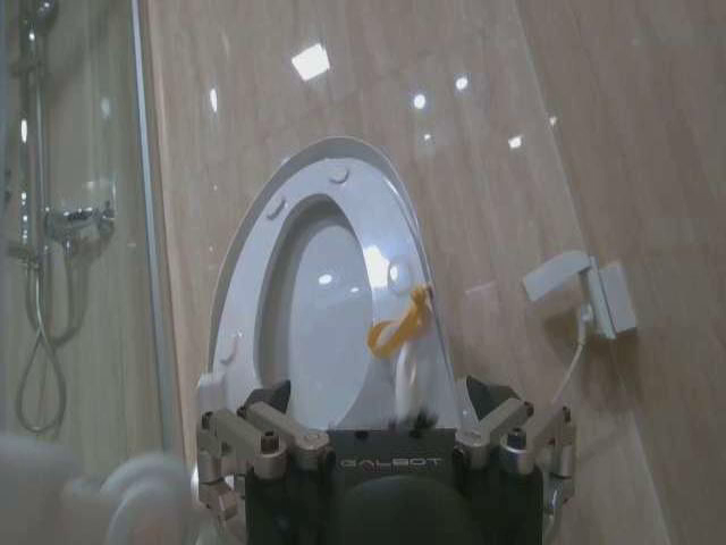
Out of point (115, 324) and point (692, 325), the one further from the camera is point (115, 324).
Along the camera's viewing axis, point (204, 192) is 1.066 metres out.
The camera is separated from point (99, 341) by 1.073 metres.
Comparing point (599, 417) and point (43, 36), the more distant object is point (43, 36).
The depth of point (157, 287) is 1.017 metres.
